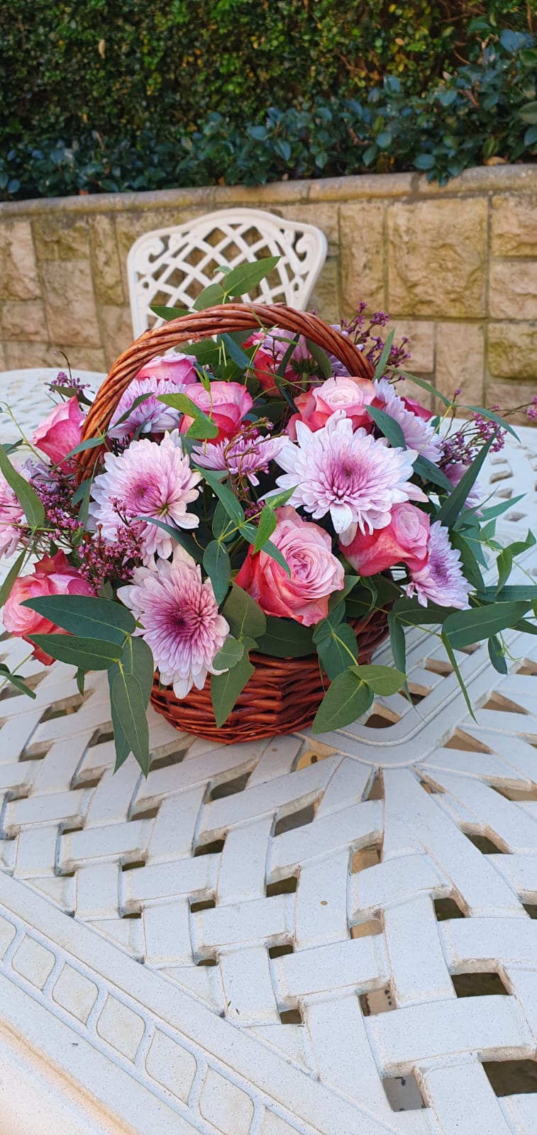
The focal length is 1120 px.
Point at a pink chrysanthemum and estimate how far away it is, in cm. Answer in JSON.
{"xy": [177, 620], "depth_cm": 77.9}
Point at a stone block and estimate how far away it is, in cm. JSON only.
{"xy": [437, 258], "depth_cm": 255.3}
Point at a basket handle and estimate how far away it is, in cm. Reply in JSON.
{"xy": [206, 330], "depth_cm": 82.2}
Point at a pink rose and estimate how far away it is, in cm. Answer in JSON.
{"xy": [302, 569], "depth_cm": 75.8}
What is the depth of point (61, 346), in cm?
349.2
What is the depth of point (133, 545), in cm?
77.9
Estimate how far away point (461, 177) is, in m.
2.440
